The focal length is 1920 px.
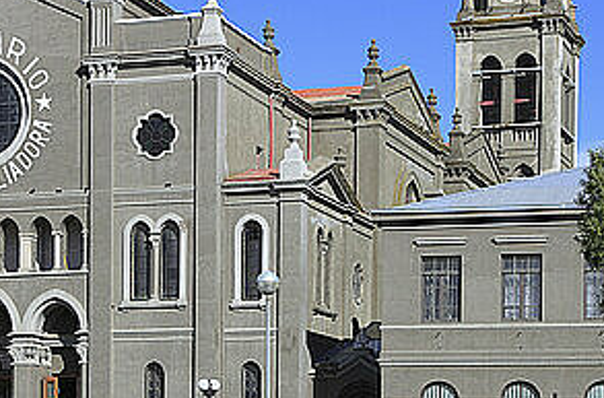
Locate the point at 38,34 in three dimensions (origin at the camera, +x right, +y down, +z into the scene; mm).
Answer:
(-8539, -5335, 61656)

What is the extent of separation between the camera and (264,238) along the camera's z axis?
58517 mm

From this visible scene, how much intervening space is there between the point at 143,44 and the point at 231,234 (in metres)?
6.72

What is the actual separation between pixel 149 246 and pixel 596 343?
579 inches

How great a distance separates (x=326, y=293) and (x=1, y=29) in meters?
13.7

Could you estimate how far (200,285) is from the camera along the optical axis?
58615mm

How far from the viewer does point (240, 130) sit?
61.1 m

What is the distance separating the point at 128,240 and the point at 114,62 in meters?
5.61

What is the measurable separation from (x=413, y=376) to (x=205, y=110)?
10.8 m

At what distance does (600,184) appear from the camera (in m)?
37.1

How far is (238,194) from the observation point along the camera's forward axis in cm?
5899

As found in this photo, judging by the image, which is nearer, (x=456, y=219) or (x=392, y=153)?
(x=456, y=219)

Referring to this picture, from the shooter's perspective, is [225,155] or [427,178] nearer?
[225,155]

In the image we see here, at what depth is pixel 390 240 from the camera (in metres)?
55.0

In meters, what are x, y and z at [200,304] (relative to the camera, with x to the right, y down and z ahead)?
(-3.09, 3.21, 58.54)

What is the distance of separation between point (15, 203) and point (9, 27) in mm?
5830

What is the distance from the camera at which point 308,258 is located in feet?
193

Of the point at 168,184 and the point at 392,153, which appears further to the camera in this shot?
the point at 392,153

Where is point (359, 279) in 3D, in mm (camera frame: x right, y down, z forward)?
(1963, 2736, 65451)

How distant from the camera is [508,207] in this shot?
54.2 m

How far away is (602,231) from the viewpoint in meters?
36.6
